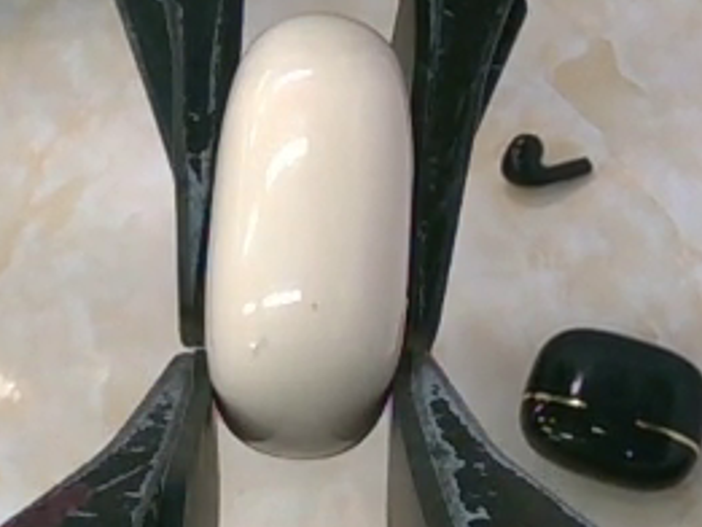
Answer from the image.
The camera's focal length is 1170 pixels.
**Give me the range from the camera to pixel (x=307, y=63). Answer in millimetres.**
132

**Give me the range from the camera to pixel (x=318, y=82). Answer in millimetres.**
130

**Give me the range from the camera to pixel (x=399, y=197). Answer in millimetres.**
131

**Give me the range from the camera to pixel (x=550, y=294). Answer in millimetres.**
389

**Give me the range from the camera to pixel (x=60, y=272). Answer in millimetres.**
411

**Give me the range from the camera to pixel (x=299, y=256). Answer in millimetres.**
124

